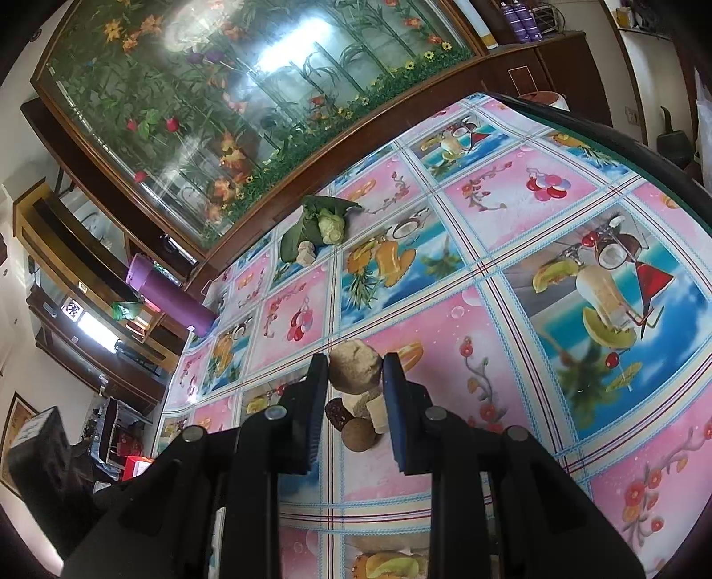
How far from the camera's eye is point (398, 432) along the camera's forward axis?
0.075 m

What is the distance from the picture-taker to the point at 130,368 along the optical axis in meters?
2.663

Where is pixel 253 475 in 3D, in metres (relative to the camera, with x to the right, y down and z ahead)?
(-0.024, 0.043, 0.052)

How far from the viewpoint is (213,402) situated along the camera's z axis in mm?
318

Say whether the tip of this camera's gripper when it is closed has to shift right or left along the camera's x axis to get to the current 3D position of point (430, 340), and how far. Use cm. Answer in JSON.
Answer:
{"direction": "right", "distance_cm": 5.2}

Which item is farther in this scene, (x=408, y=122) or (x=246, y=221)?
(x=246, y=221)

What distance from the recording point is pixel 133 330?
1577 millimetres

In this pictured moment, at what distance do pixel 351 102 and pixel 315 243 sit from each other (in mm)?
958

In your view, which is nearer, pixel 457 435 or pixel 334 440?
pixel 457 435

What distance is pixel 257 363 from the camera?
30.5 centimetres

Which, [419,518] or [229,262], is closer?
[419,518]

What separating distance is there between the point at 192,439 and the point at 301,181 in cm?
120.7

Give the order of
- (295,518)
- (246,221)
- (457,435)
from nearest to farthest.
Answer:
(457,435), (295,518), (246,221)

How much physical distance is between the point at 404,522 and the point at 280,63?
4.518ft

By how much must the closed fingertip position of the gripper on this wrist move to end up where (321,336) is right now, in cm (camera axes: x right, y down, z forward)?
(-3.2, 0.4, 12.9)

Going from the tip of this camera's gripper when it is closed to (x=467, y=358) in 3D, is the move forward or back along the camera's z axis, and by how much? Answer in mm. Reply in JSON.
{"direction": "forward", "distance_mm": 25}

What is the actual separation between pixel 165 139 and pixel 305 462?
4.979 feet

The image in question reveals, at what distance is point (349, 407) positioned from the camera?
164 mm

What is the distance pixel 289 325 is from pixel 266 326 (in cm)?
5.3

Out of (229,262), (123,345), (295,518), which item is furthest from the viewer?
(123,345)

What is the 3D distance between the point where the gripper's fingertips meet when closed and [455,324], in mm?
83

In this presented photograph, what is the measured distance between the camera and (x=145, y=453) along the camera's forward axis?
90.44 inches

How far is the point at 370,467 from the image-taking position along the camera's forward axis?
147 mm

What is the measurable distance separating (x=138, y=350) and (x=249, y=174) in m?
1.923

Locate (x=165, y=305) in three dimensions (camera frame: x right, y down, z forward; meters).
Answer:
(-0.376, 0.024, 0.455)

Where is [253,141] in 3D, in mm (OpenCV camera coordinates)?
(-456, -701, 1061)

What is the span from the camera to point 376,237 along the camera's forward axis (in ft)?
1.011
